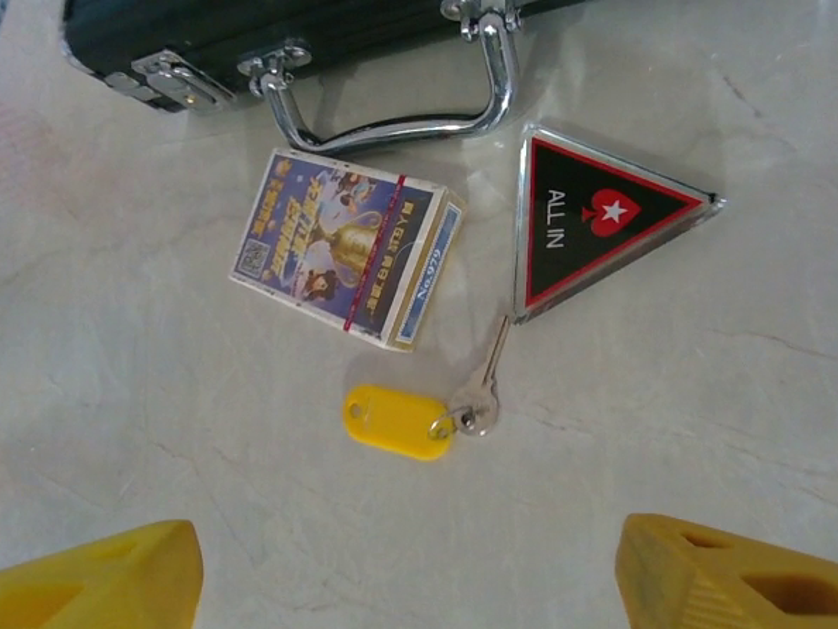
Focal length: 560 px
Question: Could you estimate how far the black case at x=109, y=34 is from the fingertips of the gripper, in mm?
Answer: ~238 mm

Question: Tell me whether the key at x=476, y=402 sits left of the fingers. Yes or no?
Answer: no

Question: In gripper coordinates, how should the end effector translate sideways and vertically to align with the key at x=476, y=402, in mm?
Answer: right: 25 mm, down: 32 mm

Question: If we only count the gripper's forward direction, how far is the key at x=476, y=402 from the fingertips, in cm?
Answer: ~9.5 cm

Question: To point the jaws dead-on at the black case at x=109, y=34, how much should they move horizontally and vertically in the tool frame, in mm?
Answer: left: 120 mm, up: 86 mm

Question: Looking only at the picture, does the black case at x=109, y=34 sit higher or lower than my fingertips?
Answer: higher

